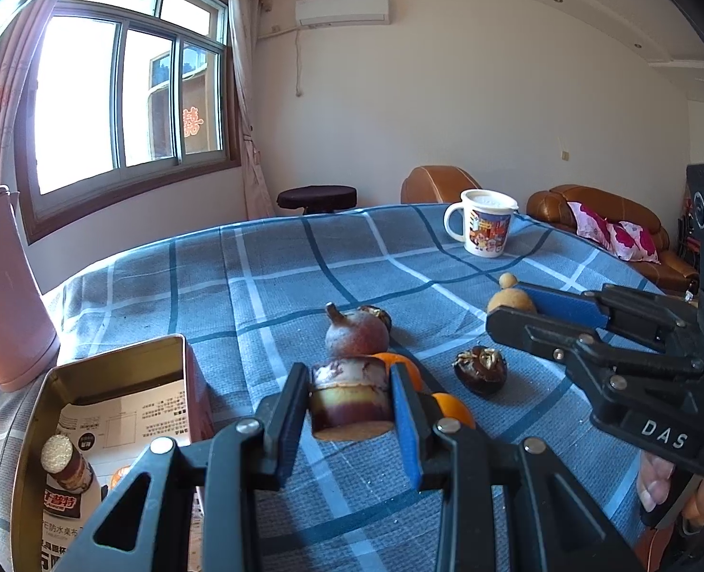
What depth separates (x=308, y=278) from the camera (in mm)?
380

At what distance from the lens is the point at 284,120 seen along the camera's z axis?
221.7 centimetres

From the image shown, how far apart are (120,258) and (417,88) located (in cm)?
250.0

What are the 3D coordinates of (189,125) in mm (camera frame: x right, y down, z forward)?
(-1160, -1176, 1630)

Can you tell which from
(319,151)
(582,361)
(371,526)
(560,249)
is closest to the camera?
(582,361)

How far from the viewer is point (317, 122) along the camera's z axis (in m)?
2.218

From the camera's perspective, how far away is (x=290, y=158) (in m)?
2.369

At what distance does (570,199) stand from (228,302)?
277.1 cm

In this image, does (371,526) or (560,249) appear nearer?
(371,526)

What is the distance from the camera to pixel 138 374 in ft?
0.615

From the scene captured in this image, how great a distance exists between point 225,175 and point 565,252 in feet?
7.115

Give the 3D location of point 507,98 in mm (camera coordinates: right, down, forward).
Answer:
(1370, -1669, 1914)

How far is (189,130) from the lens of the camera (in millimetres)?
1646

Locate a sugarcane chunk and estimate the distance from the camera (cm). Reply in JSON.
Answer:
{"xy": [350, 398], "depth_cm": 10.0}

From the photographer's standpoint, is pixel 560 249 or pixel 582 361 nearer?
pixel 582 361

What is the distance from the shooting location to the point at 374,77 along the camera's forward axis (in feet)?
6.559

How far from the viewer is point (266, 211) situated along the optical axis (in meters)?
2.353

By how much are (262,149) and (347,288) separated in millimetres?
2469
